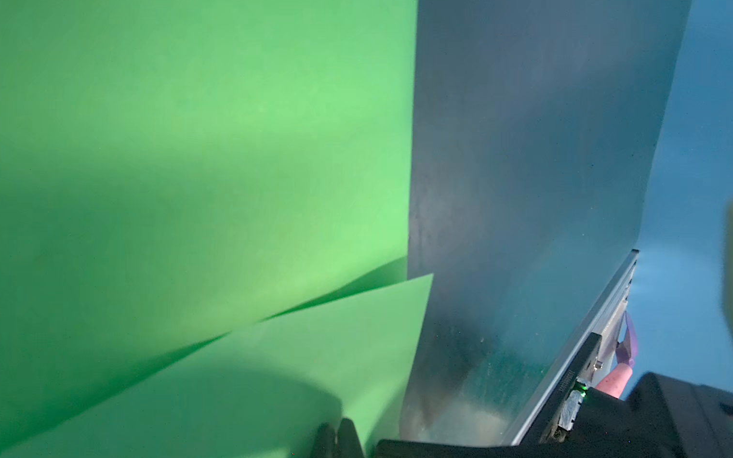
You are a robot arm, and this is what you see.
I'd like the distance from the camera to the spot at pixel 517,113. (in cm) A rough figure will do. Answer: 13 centimetres
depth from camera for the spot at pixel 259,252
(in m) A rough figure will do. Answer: 0.06 metres
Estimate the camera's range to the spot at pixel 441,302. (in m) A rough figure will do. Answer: 0.13 metres
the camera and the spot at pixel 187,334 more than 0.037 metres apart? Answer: Yes
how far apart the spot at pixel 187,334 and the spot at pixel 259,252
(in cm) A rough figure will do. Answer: 2 centimetres
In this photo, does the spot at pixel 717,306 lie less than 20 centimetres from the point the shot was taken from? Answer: No
